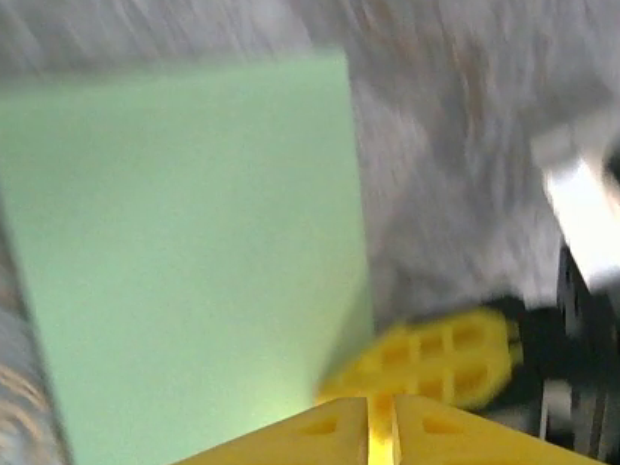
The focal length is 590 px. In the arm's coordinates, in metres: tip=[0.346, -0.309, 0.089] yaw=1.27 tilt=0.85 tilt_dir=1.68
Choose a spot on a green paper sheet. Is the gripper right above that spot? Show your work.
Green paper sheet: at (181, 203)
Where the gripper would land: (158, 320)
Error right in the image ≈ 0.007 m
Error up in the image ≈ 0.027 m
Image right, in the arm's axes = (cos(yaw), sin(yaw)) = (cos(1.27), sin(1.27)) = (0.296, 0.955)
Image up, in the arm's axes = (-sin(yaw), cos(yaw)) = (-0.955, 0.296)
Move = error right · image right + error up · image up = 0.007 · (0.296, 0.955) + 0.027 · (-0.955, 0.296) = (-0.024, 0.015) m
Goal = tip + move = (0.346, -0.309) + (-0.024, 0.015) = (0.322, -0.294) m
Distance to move = √((-0.024)² + 0.015²) = 0.028 m
Lined up (within 0.02 m)? 0.028 ≥ 0.02, so no
